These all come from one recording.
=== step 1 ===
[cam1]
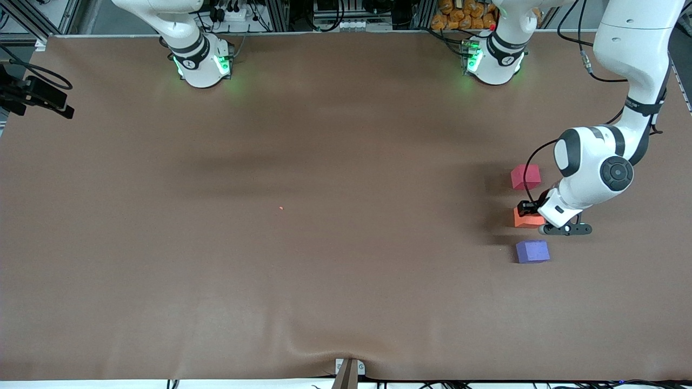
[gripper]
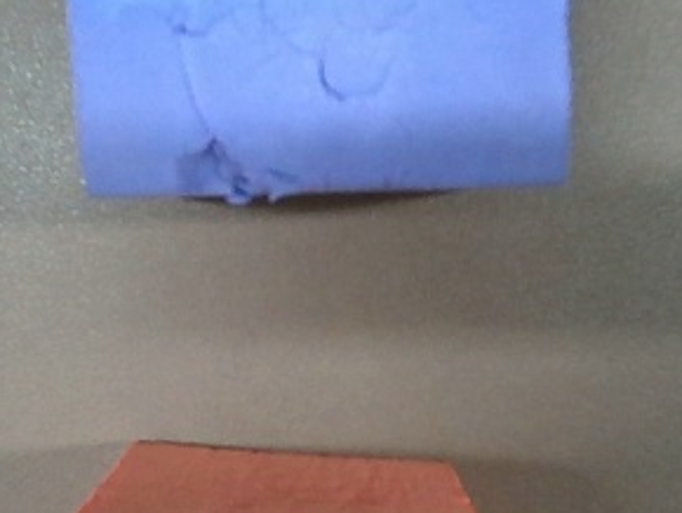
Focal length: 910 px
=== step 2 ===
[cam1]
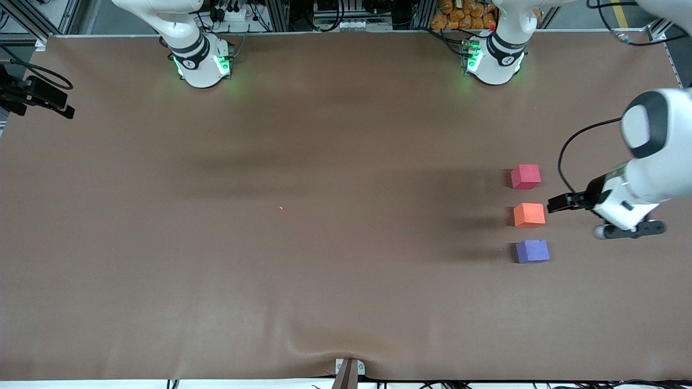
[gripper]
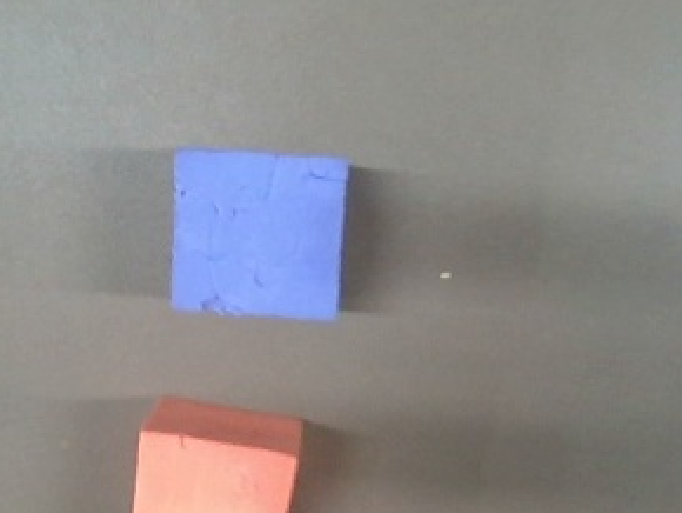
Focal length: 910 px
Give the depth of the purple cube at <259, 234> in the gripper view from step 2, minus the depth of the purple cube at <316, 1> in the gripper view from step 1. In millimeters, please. 219 mm
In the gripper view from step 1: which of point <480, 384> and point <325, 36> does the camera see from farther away point <480, 384>
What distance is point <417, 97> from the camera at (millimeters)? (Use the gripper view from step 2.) approximately 390 mm
